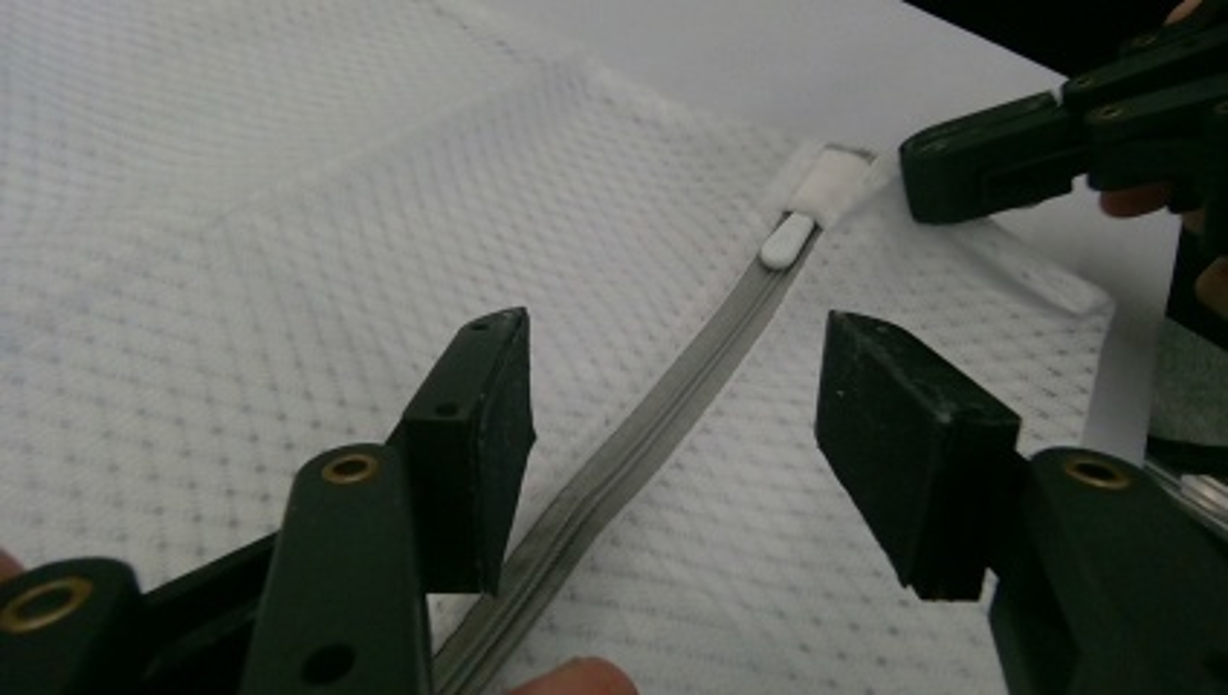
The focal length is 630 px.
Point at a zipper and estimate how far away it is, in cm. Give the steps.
Position in the image: (629, 458)
Edges: (636, 412), (677, 444)
Apparent span = √((677 − 636)² + (444 − 412)²) = 52 px
Actual span ≈ 1.3 cm
Depth = focal length × actual span / apparent span = 630 × 1.3 / 52 = 15.8 cm
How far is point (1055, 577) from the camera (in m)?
0.062
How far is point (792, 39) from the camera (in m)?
0.307
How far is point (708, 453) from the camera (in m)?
0.160
